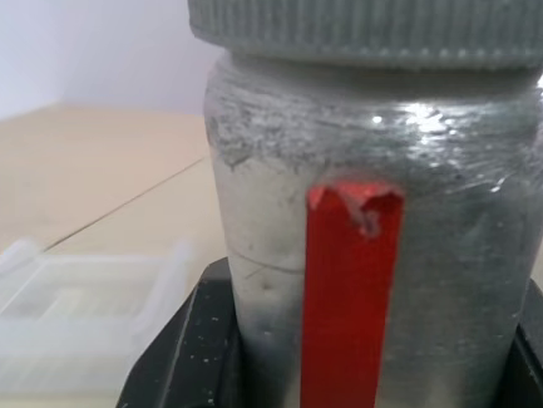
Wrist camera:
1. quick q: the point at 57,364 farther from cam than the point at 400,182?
Yes
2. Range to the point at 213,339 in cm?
6.6cm
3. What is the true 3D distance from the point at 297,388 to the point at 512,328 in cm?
2.9cm
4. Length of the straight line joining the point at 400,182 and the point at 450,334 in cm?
2.0cm
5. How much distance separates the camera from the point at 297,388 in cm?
6.4cm
